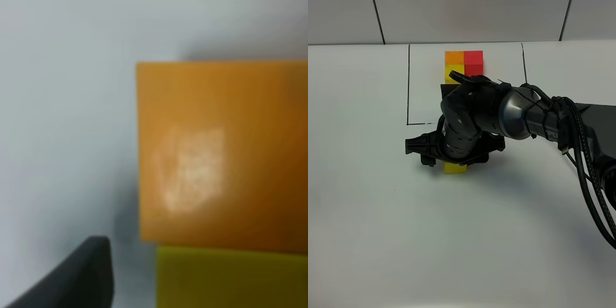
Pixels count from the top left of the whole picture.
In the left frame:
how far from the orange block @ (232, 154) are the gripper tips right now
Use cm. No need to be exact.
Estimated at 4 cm.
